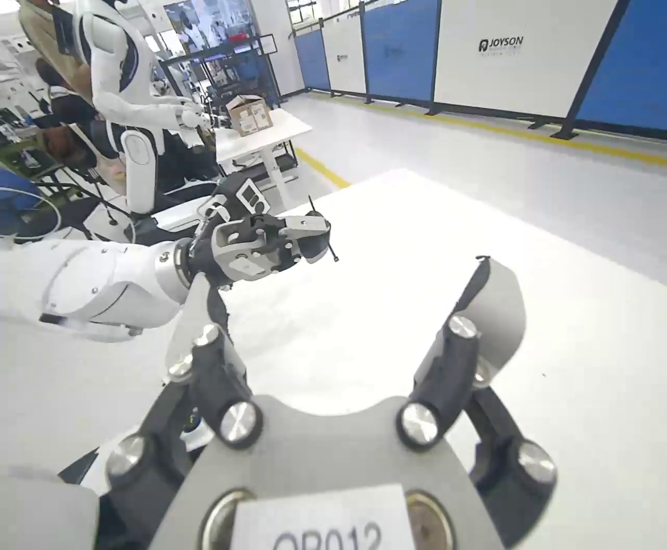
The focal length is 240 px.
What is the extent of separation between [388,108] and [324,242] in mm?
3134

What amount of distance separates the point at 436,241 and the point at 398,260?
0.269 ft

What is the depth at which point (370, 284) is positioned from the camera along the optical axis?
39.3 cm

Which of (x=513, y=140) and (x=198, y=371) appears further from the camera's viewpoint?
(x=513, y=140)

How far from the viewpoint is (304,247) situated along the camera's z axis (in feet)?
0.869

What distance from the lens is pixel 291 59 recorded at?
384.5 cm

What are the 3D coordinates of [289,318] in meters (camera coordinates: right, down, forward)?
(-0.097, 0.098, 0.377)

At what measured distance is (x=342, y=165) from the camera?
2.139 metres

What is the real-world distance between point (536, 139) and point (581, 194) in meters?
0.665

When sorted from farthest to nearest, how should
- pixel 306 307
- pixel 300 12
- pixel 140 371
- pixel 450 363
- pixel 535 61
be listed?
pixel 300 12 > pixel 535 61 > pixel 140 371 > pixel 306 307 > pixel 450 363

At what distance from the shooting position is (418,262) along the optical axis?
1.327ft

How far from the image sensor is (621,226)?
1097 millimetres

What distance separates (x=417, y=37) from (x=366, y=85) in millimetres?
1005

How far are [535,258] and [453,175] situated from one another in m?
1.513

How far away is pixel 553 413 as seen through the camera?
238mm

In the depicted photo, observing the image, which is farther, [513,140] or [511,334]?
[513,140]

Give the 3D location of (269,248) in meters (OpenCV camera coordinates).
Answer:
(-0.084, -0.010, 0.244)

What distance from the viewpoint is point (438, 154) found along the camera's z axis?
189.6 centimetres

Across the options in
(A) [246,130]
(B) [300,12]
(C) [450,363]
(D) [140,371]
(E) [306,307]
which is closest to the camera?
(C) [450,363]

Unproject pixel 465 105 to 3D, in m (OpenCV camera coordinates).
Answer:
(1.063, -1.393, 2.115)

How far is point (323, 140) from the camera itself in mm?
2625

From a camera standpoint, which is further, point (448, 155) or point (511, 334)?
point (448, 155)

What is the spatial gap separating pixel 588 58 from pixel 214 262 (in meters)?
2.243
